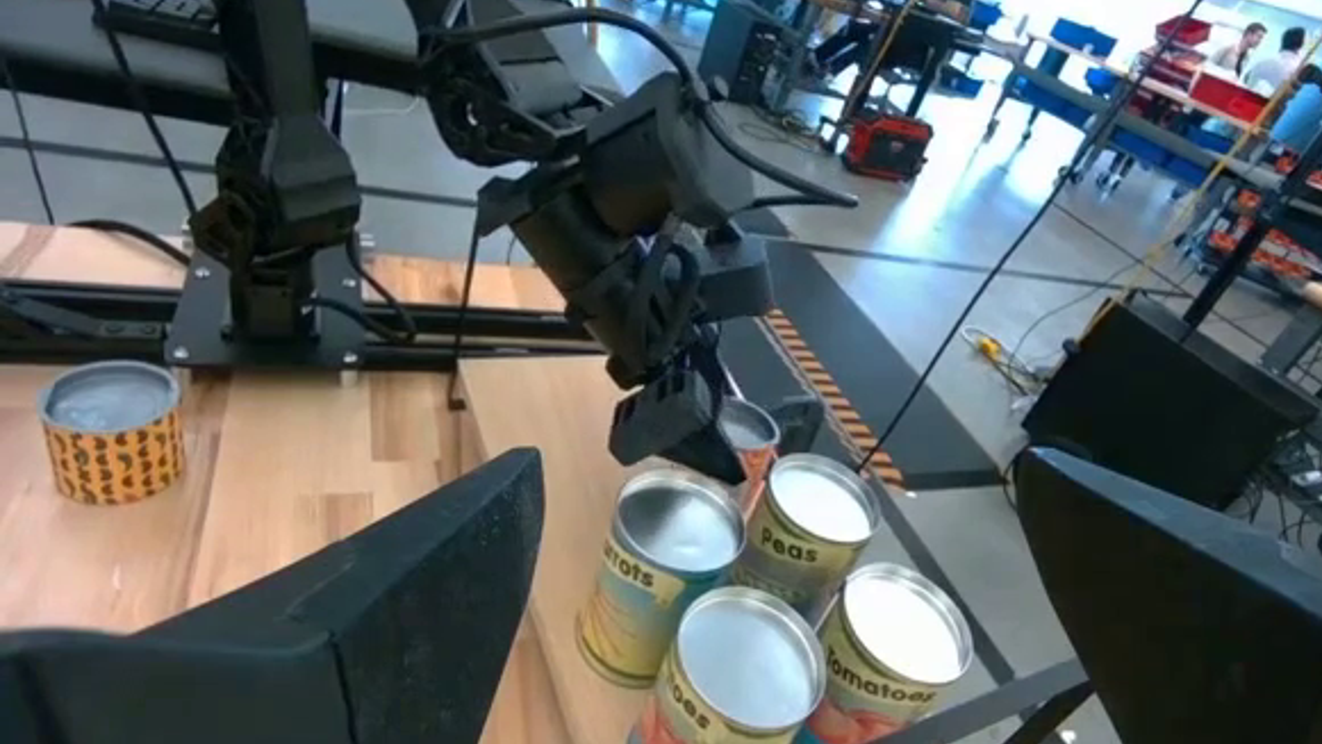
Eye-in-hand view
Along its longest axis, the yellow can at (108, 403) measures 0.086 m.
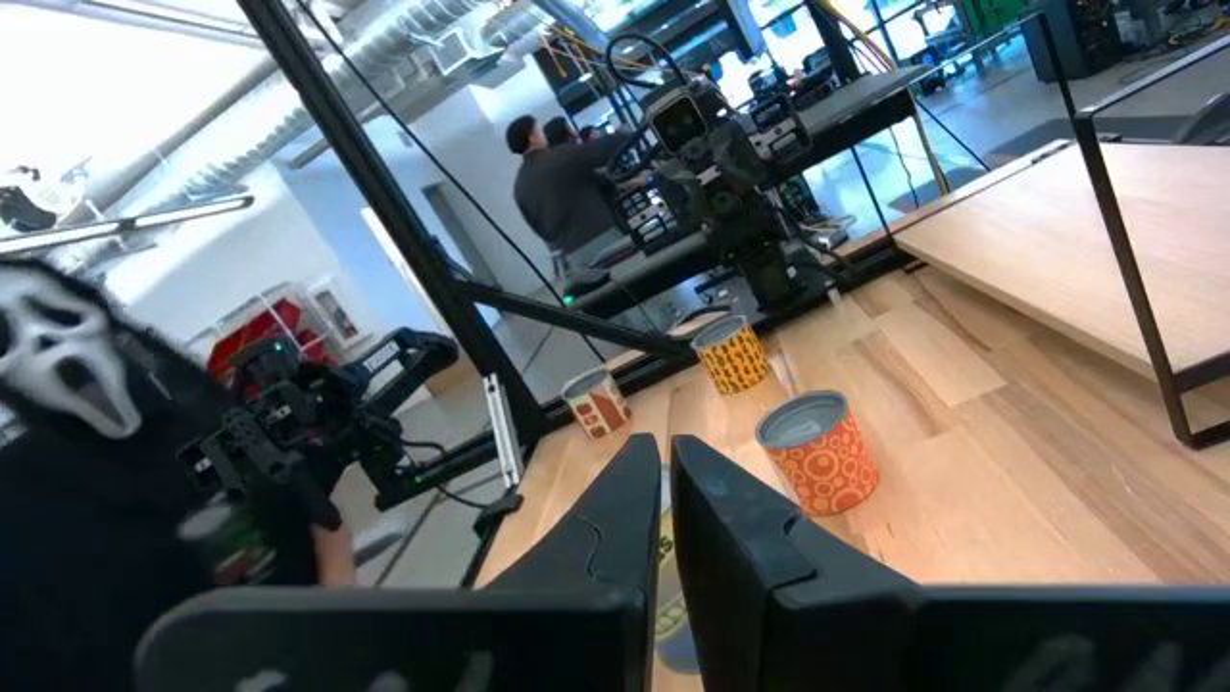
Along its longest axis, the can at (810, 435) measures 0.078 m.
